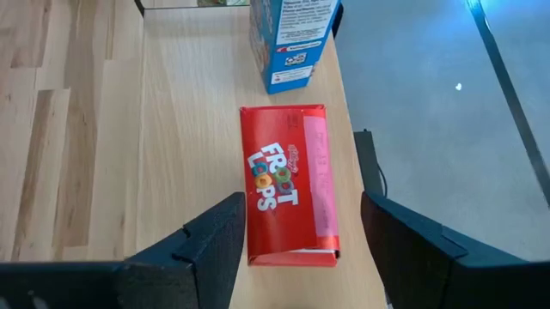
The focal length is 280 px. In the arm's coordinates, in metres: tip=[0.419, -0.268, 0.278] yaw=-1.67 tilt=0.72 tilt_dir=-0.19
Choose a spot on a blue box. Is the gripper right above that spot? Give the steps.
Blue box: at (290, 22)
Going straight down, the gripper lands at: (304, 204)
Error right in the picture ≈ -0.002 m
Error up in the picture ≈ 0.121 m
Picture right, in the arm's axes = (cos(yaw), sin(yaw)) = (cos(-1.67), sin(-1.67)) = (-0.099, -0.995)
Picture up, in the arm's axes = (-sin(yaw), cos(yaw)) = (0.995, -0.099)
Move = error right · picture right + error up · picture up = -0.002 · (-0.099, -0.995) + 0.121 · (0.995, -0.099) = (0.121, -0.010) m
Goal = tip + move = (0.419, -0.268) + (0.121, -0.010) = (0.540, -0.278) m
Distance to move = √(0.121² + (-0.010)²) = 0.121 m
Lined up (within 0.02 m)? 0.121 ≥ 0.02, so no
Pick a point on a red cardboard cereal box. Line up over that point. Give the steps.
Red cardboard cereal box: at (290, 207)
Going straight down, the gripper lands at: (304, 204)
Error right in the picture ≈ -0.006 m
Error up in the picture ≈ -0.002 m
Picture right, in the arm's axes = (cos(yaw), sin(yaw)) = (cos(-1.67), sin(-1.67)) = (-0.099, -0.995)
Picture up, in the arm's axes = (-sin(yaw), cos(yaw)) = (0.995, -0.099)
Move = error right · picture right + error up · picture up = -0.006 · (-0.099, -0.995) + (-0.002) · (0.995, -0.099) = (-0.001, 0.006) m
Goal = tip + move = (0.419, -0.268) + (-0.001, 0.006) = (0.418, -0.262) m
Distance to move = √((-0.001)² + 0.006²) = 0.006 m
Lined up to begin with (within 0.02 m)? 0.006 < 0.02, so yes
